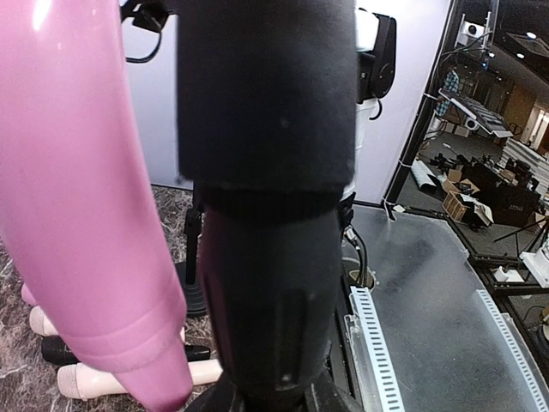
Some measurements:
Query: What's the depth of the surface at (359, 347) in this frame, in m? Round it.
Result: roughly 0.43m
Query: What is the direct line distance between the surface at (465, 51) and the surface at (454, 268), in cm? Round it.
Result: roughly 56cm
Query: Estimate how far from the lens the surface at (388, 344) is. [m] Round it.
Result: roughly 0.44m
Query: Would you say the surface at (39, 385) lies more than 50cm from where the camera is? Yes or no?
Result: no
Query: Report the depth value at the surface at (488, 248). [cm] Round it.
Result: roughly 224cm
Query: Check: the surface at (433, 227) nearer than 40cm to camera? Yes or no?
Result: no
